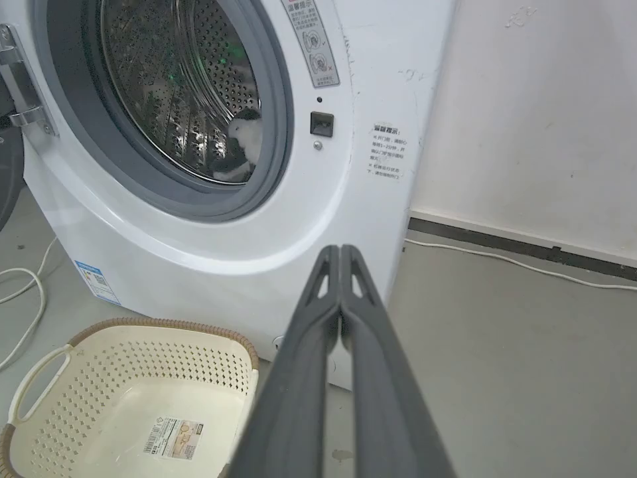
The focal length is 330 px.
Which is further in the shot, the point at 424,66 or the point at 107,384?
the point at 107,384

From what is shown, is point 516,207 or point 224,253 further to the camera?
point 516,207

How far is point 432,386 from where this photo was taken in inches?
24.09

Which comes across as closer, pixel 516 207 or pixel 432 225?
pixel 516 207

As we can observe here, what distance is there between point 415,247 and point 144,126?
2.319 ft

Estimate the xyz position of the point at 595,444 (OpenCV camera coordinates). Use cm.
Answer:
(49.7, 36.7, 52.1)

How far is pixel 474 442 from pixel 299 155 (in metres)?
0.559

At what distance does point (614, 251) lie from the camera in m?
0.773

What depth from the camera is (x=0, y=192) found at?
1.559 feet

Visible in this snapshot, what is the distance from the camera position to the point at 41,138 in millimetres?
505

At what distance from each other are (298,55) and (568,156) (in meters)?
0.703

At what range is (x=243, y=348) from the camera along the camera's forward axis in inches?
20.37

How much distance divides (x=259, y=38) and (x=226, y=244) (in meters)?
0.270

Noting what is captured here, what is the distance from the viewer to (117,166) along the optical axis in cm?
49.2

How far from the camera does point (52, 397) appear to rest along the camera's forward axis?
472 millimetres

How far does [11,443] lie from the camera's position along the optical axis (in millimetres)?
396

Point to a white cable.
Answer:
[539,269]

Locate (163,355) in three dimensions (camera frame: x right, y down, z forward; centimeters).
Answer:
(-26.8, 20.2, 56.8)
